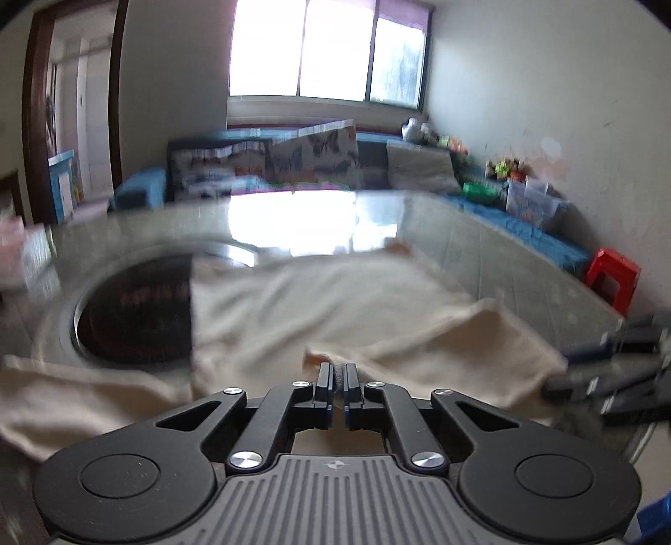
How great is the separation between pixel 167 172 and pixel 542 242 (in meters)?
2.30

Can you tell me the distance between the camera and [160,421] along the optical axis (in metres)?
0.07

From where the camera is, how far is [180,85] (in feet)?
4.99

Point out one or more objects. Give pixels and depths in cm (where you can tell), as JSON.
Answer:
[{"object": "cream long-sleeved shirt", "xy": [336, 302], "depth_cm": 31.2}, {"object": "red stool", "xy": [612, 277]}]

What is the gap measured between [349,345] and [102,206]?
11.934ft

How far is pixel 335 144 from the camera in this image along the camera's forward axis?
192.6cm

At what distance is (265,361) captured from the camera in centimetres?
23.9

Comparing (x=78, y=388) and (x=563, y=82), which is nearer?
(x=78, y=388)

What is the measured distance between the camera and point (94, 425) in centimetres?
15.4

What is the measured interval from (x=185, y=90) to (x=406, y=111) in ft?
7.15

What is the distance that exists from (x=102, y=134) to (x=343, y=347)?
14.897 feet

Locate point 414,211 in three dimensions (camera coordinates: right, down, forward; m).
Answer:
(0.157, -0.170, 0.616)

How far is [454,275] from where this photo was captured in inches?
15.48

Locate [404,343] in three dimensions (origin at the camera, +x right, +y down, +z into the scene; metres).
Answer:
(0.053, 0.040, 0.245)

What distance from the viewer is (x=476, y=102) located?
222.1cm

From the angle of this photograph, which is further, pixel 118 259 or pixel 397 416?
pixel 118 259

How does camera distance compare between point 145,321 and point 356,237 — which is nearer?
point 145,321

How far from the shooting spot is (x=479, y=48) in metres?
1.95
